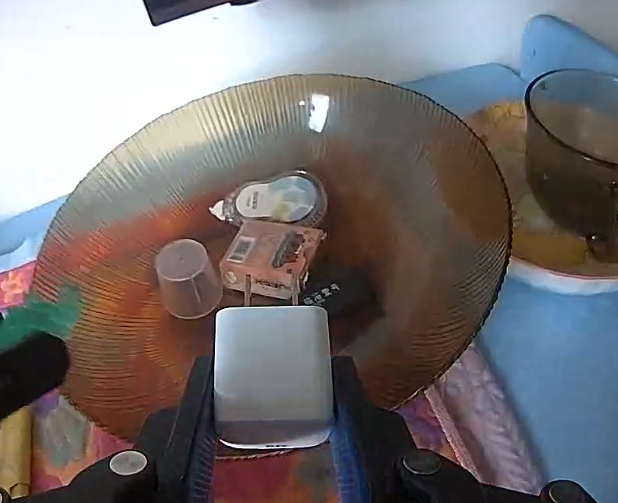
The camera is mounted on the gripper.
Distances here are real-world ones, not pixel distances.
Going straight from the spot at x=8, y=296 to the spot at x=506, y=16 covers 21 in.
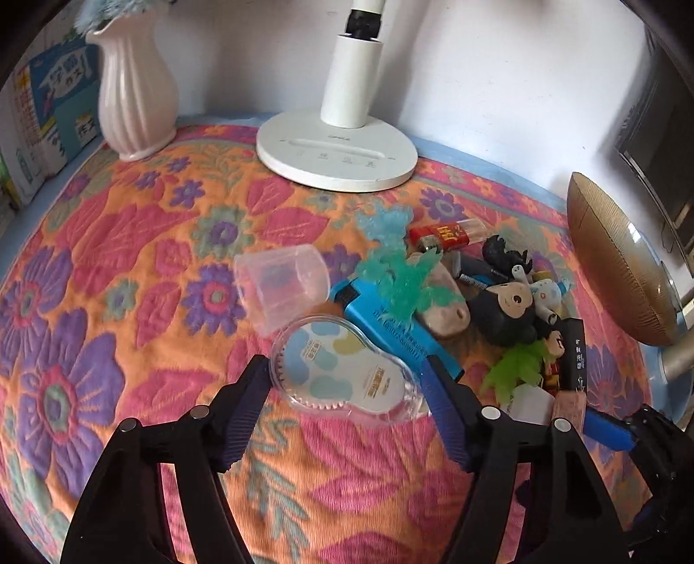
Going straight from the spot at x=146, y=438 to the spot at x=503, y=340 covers 7 in.
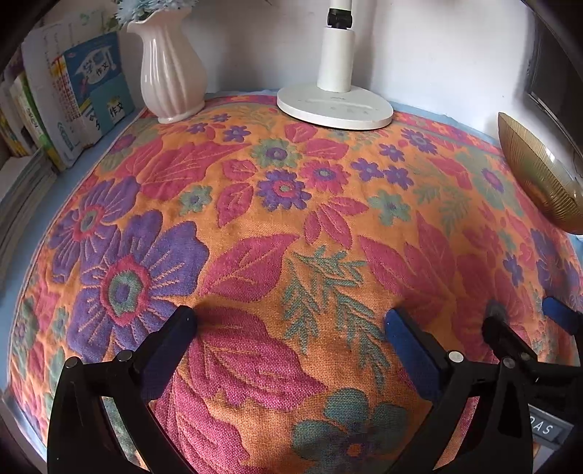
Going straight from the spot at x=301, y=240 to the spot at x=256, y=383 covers 3 in.
